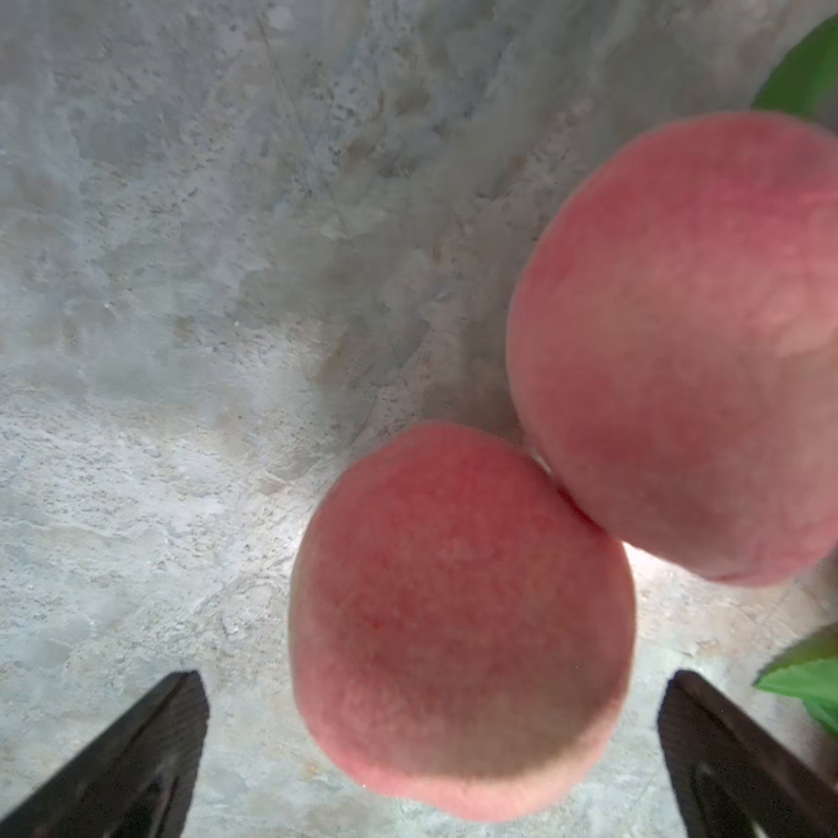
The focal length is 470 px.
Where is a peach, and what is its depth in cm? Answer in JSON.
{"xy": [461, 626], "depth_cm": 8.4}
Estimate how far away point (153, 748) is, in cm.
7.8
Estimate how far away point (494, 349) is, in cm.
13.3
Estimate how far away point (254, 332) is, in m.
0.134
